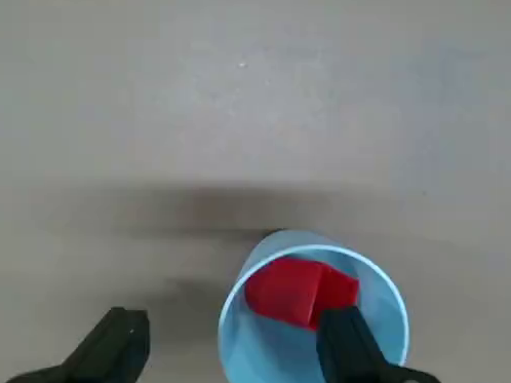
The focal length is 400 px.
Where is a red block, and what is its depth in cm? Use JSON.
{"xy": [300, 290], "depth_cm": 18.8}
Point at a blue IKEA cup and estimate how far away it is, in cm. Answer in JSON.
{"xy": [284, 377], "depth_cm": 18.5}
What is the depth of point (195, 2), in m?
0.219
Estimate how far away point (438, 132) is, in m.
0.234
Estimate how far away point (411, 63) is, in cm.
22.9
